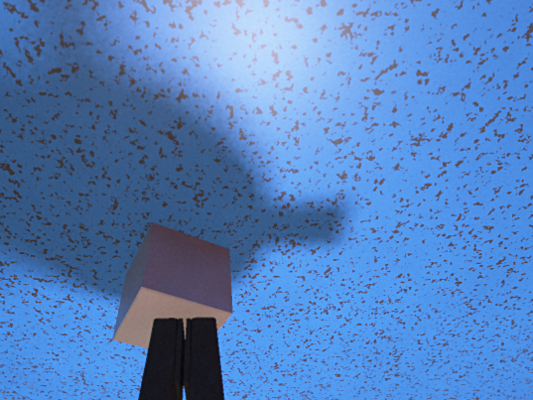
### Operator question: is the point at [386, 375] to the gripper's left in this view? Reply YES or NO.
NO

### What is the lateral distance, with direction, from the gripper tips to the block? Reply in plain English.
It comes to 0.4 centimetres left.

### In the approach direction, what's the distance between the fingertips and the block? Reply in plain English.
Approx. 0.8 centimetres.

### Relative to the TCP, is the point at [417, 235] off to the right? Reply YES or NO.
YES

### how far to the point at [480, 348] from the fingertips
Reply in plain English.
Approximately 16.6 centimetres.

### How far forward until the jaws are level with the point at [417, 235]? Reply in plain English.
About 3.4 centimetres along the axis.

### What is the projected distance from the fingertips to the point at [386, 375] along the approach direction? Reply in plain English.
About 3.0 centimetres, forward only.

